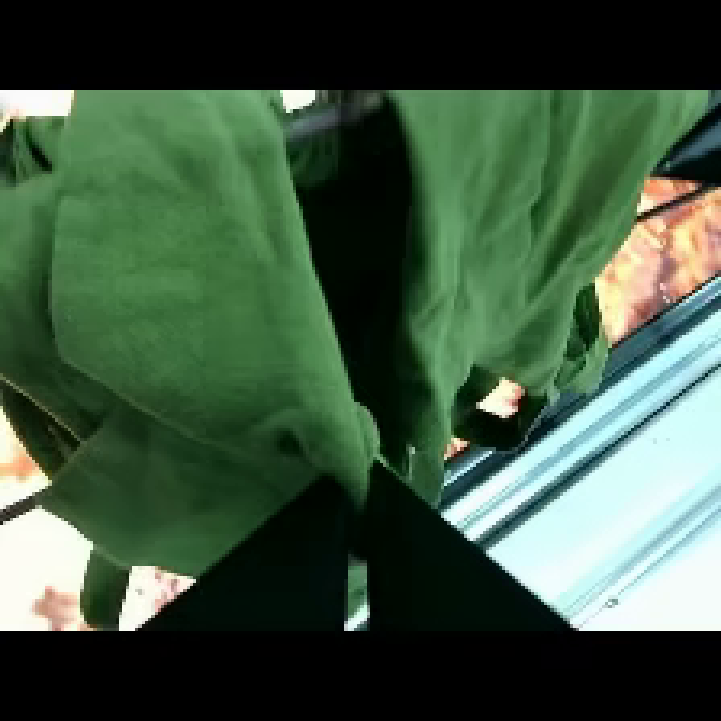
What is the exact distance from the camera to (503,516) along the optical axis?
58.9cm

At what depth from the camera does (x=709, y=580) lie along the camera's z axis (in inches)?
24.18

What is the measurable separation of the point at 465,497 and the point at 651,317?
228mm

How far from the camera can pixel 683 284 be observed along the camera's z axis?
661mm

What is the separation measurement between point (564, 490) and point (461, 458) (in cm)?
8.7

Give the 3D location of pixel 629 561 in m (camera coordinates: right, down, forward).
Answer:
(0.228, 0.147, 0.600)

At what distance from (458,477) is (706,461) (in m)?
0.22

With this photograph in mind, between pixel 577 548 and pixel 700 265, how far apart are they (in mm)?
273

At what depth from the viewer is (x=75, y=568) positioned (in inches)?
19.73

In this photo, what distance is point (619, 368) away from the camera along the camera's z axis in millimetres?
636

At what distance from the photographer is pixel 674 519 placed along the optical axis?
61.8 cm

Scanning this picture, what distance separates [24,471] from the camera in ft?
1.61

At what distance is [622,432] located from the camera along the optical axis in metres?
0.63

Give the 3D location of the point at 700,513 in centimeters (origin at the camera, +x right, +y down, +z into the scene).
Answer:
(29.3, 11.3, 62.2)

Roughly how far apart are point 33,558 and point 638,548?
1.461ft

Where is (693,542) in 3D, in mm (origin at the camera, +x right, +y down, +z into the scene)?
(285, 135, 615)

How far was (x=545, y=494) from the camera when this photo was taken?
601mm

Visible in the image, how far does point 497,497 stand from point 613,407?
0.13m
